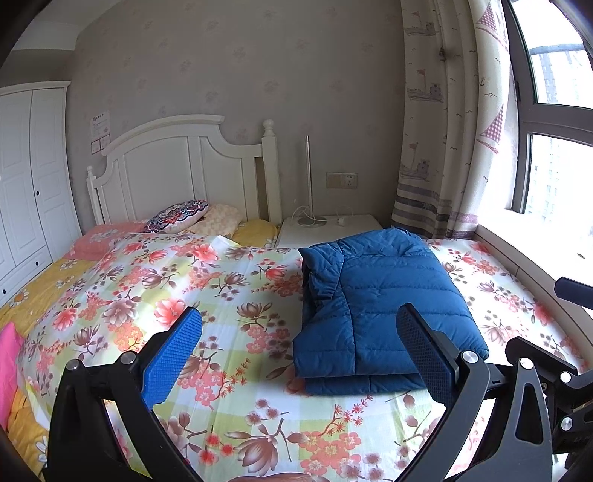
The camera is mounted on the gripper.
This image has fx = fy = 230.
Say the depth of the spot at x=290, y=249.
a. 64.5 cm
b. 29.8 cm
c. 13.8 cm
a. 64.5 cm
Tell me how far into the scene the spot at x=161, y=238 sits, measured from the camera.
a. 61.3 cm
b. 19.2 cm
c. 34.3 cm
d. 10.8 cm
a. 61.3 cm
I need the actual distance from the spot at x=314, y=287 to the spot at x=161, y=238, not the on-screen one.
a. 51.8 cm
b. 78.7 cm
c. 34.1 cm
a. 51.8 cm
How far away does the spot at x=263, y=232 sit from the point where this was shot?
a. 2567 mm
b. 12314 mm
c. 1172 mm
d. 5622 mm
c. 1172 mm
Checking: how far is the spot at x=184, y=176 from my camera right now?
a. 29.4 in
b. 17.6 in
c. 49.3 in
c. 49.3 in
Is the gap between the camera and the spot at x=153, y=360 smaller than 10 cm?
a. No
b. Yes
b. Yes
